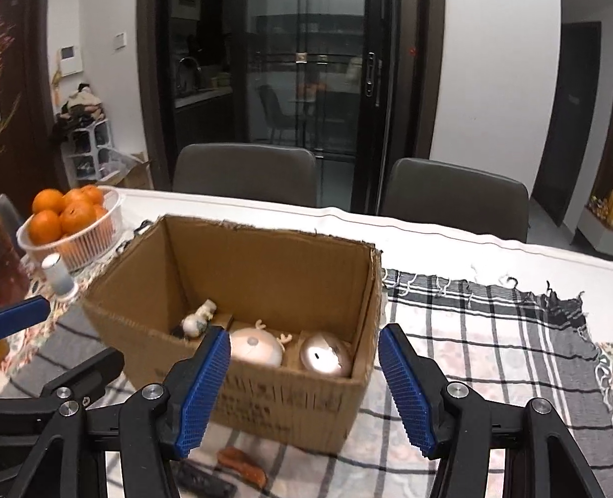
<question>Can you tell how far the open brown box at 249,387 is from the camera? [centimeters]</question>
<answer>18.6 cm</answer>
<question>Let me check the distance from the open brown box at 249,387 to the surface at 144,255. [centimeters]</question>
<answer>18.2 cm</answer>
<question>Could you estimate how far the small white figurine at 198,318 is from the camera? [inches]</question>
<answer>13.4 in</answer>
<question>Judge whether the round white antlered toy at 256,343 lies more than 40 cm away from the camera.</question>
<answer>No</answer>
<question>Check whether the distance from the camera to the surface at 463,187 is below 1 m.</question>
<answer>Yes</answer>
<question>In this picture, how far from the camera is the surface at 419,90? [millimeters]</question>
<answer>1196 mm</answer>
